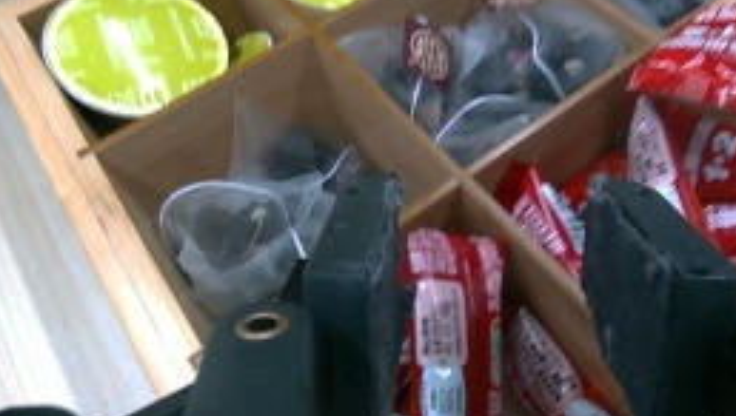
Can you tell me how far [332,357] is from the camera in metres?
0.074

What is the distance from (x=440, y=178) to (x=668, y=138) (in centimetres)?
5.7

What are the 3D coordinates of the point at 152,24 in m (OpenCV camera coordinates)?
(-0.069, -0.060, 0.206)

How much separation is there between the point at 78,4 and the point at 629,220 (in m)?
0.189

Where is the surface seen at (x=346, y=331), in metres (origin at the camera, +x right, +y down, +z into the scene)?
(-0.002, 0.014, 0.072)

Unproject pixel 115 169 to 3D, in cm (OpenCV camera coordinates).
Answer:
(-6.7, -1.1, 17.5)

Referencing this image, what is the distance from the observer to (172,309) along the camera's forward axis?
140 millimetres

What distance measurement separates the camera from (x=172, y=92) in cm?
19.8

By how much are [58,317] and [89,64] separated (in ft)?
0.305

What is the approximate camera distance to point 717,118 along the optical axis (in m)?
0.151

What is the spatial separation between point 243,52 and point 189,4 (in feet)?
0.076

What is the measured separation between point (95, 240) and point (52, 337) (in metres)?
0.094

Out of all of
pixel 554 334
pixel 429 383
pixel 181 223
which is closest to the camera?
pixel 429 383

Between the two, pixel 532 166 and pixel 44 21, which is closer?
pixel 532 166

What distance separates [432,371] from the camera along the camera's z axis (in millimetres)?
119

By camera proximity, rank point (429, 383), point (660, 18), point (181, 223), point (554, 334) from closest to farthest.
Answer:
1. point (429, 383)
2. point (554, 334)
3. point (181, 223)
4. point (660, 18)

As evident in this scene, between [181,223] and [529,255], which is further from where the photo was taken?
[181,223]

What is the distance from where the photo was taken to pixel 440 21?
19.9cm

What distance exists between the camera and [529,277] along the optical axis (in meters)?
0.140

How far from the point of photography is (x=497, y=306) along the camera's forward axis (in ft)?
0.430

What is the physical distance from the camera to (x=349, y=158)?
198mm

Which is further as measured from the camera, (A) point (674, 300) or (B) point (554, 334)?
(B) point (554, 334)
